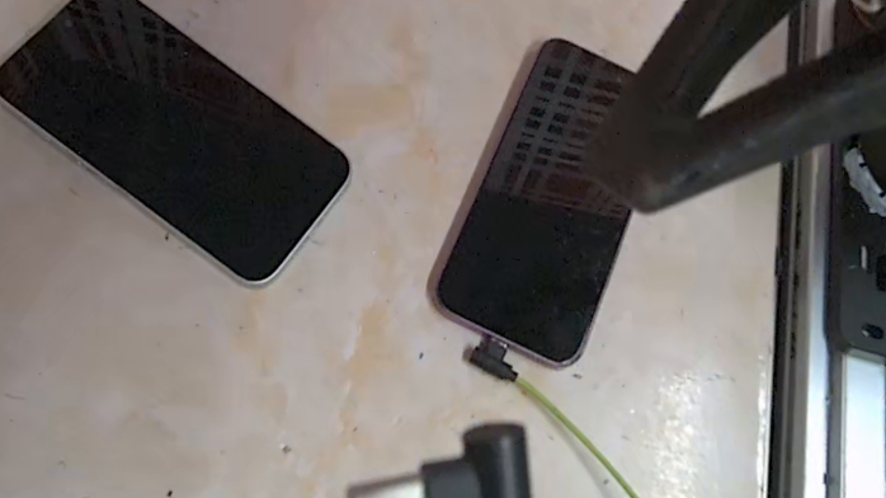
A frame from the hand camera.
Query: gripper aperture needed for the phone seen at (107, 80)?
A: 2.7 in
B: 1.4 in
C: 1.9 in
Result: A
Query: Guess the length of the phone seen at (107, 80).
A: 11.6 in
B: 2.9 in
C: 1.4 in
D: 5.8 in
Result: D
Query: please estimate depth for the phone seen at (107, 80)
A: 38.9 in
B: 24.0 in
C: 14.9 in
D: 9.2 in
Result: C
